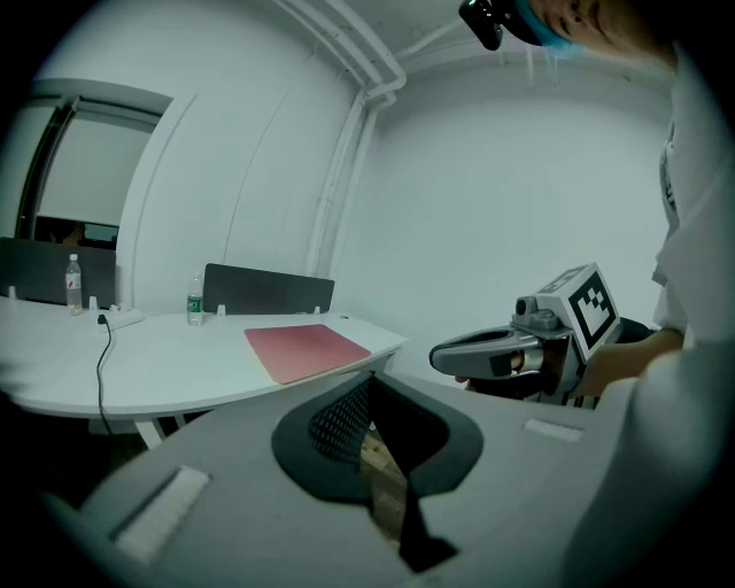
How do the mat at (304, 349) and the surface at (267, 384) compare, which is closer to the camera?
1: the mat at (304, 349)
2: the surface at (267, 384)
2
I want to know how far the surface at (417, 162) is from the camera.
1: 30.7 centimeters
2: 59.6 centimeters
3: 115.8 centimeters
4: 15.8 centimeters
3
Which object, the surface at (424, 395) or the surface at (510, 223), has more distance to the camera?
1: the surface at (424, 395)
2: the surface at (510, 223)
2
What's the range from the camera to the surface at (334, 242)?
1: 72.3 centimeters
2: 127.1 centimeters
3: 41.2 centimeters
2
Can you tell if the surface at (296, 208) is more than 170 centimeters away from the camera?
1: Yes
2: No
2
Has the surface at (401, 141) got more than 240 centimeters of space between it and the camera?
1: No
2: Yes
1
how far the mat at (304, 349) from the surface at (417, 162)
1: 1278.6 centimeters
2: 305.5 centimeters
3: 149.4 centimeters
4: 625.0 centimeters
3
